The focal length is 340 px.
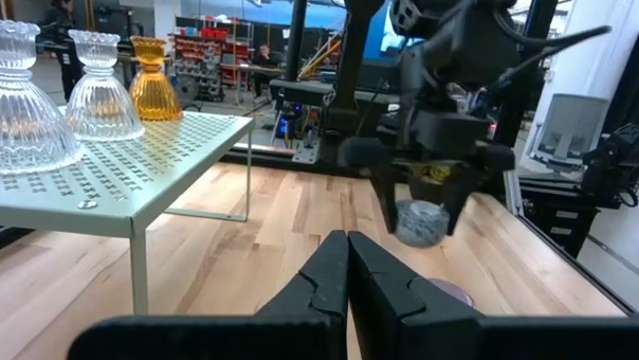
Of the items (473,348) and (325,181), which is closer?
(473,348)

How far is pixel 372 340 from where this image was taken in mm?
76

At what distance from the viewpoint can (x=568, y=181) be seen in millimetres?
713

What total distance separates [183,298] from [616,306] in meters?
0.43

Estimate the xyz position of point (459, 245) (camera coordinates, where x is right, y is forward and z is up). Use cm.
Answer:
(17.5, 42.9, -8.2)

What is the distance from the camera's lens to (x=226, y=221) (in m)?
0.42

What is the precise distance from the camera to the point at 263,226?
0.42m

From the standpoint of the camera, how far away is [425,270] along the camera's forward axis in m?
0.38

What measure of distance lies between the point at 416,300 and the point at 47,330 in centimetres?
30.5

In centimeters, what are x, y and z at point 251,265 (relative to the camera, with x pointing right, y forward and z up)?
(-7.0, 34.8, -8.7)

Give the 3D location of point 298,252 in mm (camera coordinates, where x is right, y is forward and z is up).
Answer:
(-23, 378, -80)

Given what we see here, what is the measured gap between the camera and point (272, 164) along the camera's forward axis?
1.995ft

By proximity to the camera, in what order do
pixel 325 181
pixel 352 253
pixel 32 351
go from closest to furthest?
pixel 352 253 → pixel 32 351 → pixel 325 181

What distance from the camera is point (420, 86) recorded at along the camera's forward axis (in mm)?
335

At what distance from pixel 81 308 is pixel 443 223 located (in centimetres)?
33.2

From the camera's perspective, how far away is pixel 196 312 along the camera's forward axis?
11.16 inches

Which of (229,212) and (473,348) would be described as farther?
(229,212)

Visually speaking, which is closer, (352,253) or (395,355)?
(395,355)

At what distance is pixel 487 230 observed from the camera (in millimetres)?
471

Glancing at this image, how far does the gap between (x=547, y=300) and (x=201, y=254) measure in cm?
36.2

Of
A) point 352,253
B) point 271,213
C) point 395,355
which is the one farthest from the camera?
point 271,213

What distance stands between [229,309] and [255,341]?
28.2 cm

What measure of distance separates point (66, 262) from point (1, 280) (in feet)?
0.15
